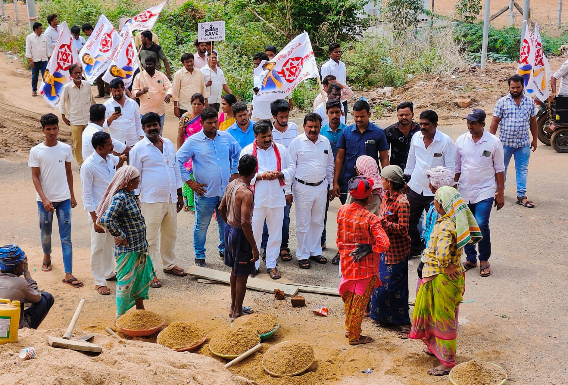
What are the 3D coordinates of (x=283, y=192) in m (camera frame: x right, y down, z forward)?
(-0.01, 0.00, 7.23)

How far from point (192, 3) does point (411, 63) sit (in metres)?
9.78

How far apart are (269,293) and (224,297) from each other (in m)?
0.55

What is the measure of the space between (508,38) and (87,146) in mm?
18043

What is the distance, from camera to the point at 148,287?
6.25 metres

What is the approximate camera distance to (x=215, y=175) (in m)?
7.44

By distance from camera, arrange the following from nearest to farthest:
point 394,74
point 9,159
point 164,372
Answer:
point 164,372 → point 9,159 → point 394,74

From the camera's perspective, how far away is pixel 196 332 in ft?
18.5

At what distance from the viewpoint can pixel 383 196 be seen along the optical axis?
230 inches

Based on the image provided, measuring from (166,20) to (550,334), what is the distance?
2057 centimetres

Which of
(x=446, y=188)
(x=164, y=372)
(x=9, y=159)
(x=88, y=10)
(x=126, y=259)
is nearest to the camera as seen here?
(x=164, y=372)

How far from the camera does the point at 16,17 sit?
25812 millimetres

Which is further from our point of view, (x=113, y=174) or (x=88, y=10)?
(x=88, y=10)

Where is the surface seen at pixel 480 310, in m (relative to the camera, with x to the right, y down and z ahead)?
(2.19, 1.32, 6.24)

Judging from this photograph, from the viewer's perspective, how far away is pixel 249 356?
17.6 feet

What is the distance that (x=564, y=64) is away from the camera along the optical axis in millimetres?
11891

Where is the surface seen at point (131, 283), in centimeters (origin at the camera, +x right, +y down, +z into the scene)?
(-164, 98, 604)

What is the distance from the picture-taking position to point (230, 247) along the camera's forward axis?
5.97m

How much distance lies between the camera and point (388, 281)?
5.87 meters

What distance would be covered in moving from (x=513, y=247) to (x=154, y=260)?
498 cm

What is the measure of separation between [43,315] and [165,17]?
1953 centimetres

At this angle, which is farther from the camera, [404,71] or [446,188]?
[404,71]

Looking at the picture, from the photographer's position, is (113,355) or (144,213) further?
(144,213)
